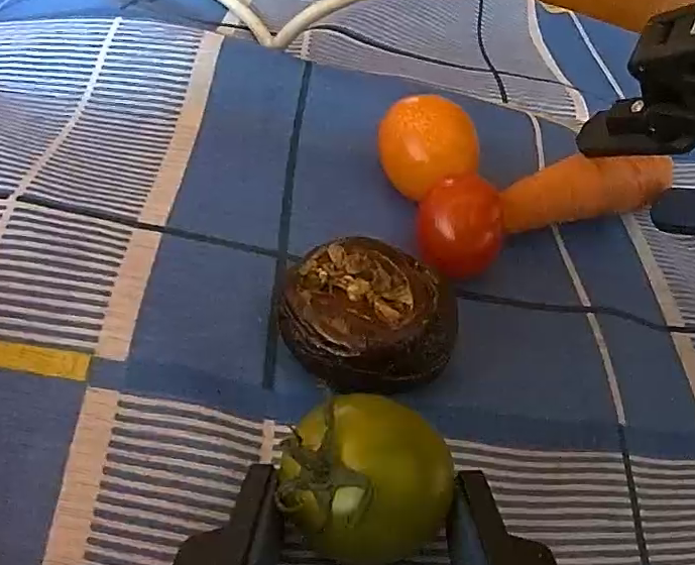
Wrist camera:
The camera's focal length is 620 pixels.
From the camera, how far is the surface at column 491, row 221?
Answer:
~17.3 centimetres.
What's the range from the camera to the surface at column 104, row 358?
Answer:
~13.3 centimetres.
How much distance lies between the surface at column 154, row 129 and the surface at column 505, row 312, point to point?
Answer:
~12.6 centimetres.
How far does the camera sit from the surface at column 430, row 164?
Answer:
~18.8 centimetres.
From where this photo was taken, how far away is the surface at column 505, row 312?
Answer:
~17.6 centimetres.
